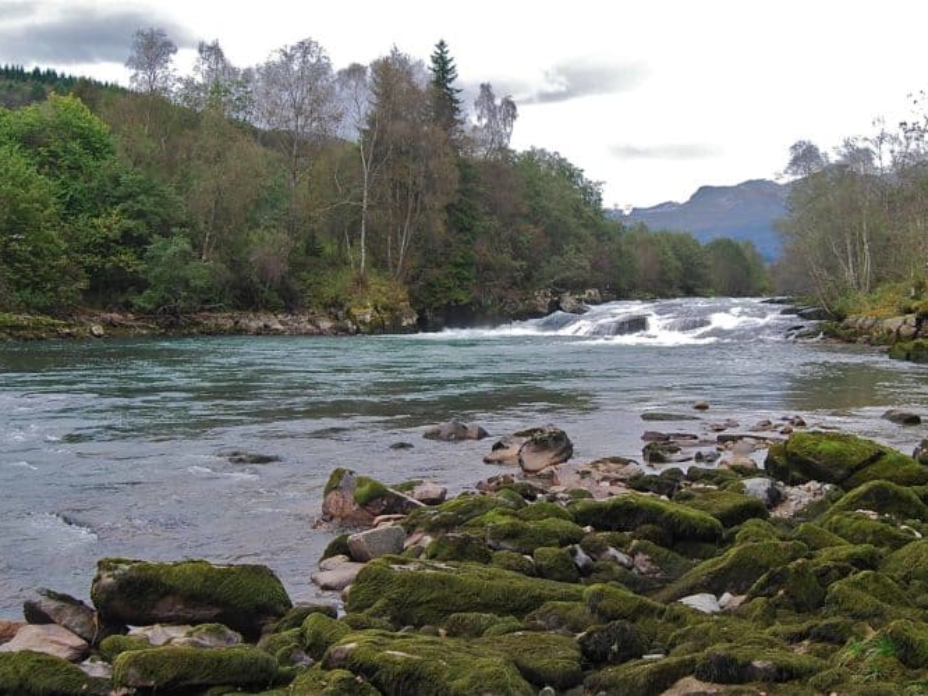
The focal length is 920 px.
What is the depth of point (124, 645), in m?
5.906
